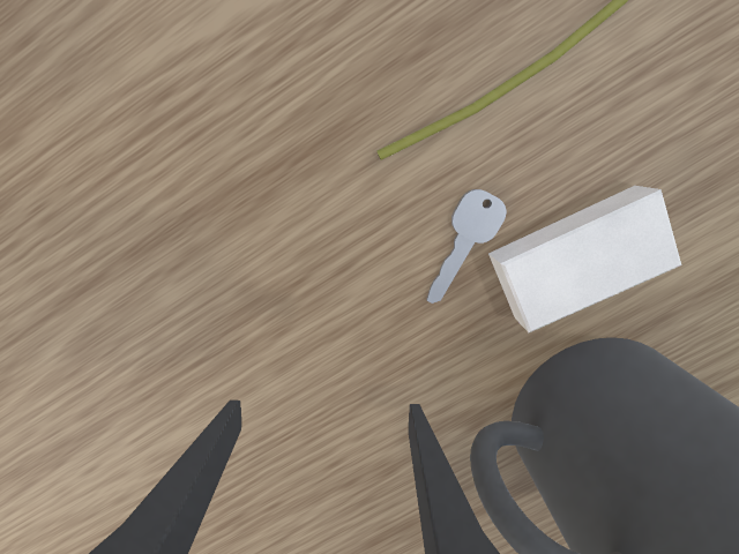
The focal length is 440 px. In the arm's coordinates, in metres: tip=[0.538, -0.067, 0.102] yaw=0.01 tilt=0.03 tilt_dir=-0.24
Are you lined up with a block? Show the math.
Block: pixel (587, 256)
Going straight down, the gripper lands at: (334, 314)
Offset right in the image ≈ 0.101 m
Offset up in the image ≈ 0.033 m
Image right, in the arm's axes = (cos(yaw), sin(yaw)) = (cos(0.01), sin(0.01)) = (1.000, 0.010)
Image up, in the arm's axes = (-sin(yaw), cos(yaw)) = (-0.010, 1.000)
Move = offset right × image right + offset up × image up = 0.101 × (1.000, 0.010) + 0.033 × (-0.010, 1.000) = (0.101, 0.034) m
Target = tip + move = (0.538, -0.067) + (0.101, 0.034) = (0.639, -0.033) m
Length of the move = √(0.101² + 0.034²) = 0.107 m
Lined up (within 0.02 m)? 0.107 ≥ 0.02, so no
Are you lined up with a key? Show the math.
Key: pixel (469, 232)
Going straight down, the gripper lands at: (334, 314)
Offset right in the image ≈ 0.057 m
Offset up in the image ≈ 0.039 m
Image right, in the arm's axes = (cos(yaw), sin(yaw)) = (cos(0.01), sin(0.01)) = (1.000, 0.010)
Image up, in the arm's axes = (-sin(yaw), cos(yaw)) = (-0.010, 1.000)
Move = offset right × image right + offset up × image up = 0.057 × (1.000, 0.010) + 0.039 × (-0.010, 1.000) = (0.057, 0.040) m
Target = tip + move = (0.538, -0.067) + (0.057, 0.040) = (0.595, -0.027) m
Length of the move = √(0.057² + 0.040²) = 0.070 m
Lined up (within 0.02 m)? 0.070 ≥ 0.02, so no
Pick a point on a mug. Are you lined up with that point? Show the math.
Mug: pixel (617, 456)
Going straight down, the gripper lands at: (334, 314)
Offset right in the image ≈ 0.098 m
Offset up in the image ≈ -0.025 m
Image right, in the arm's axes = (cos(yaw), sin(yaw)) = (cos(0.01), sin(0.01)) = (1.000, 0.010)
Image up, in the arm's axes = (-sin(yaw), cos(yaw)) = (-0.010, 1.000)
Move = offset right × image right + offset up × image up = 0.098 × (1.000, 0.010) + (-0.025) × (-0.010, 1.000) = (0.098, -0.024) m
Target = tip + move = (0.538, -0.067) + (0.098, -0.024) = (0.636, -0.091) m
Length of the move = √(0.098² + (-0.024)²) = 0.101 m
Lined up (within 0.02 m)? 0.101 ≥ 0.02, so no
